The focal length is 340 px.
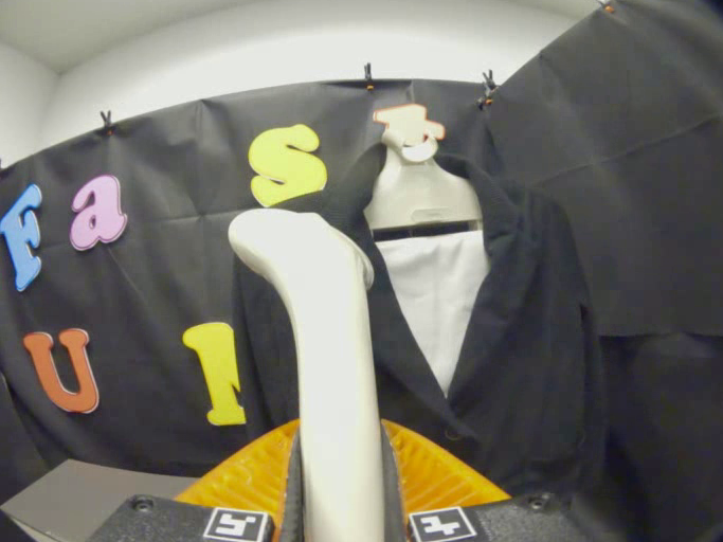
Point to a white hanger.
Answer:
(418, 192)

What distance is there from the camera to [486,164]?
88.5cm

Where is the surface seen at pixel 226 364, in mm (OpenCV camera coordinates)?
(-310, 244, 711)

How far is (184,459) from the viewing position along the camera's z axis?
67.4 cm

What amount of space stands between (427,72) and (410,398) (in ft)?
3.431

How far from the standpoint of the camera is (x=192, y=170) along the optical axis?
0.724m

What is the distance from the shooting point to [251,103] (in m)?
0.767

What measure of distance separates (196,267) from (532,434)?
73.6cm

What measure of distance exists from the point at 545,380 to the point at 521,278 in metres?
0.133

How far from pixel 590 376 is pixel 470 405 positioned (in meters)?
0.190

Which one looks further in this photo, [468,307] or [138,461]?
[138,461]

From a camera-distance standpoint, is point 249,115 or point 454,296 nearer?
point 454,296

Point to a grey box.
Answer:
[90, 504]

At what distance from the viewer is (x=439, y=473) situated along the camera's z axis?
0.089 meters

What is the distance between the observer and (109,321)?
2.166ft

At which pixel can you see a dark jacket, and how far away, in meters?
(525, 345), 0.317 meters

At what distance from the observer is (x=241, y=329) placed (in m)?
0.328

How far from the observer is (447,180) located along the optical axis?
0.369 meters

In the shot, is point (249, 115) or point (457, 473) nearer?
point (457, 473)

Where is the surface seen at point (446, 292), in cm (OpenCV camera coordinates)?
(8.3, 2.4, 32.8)

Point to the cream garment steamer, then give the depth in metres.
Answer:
[331,367], 0.119 metres
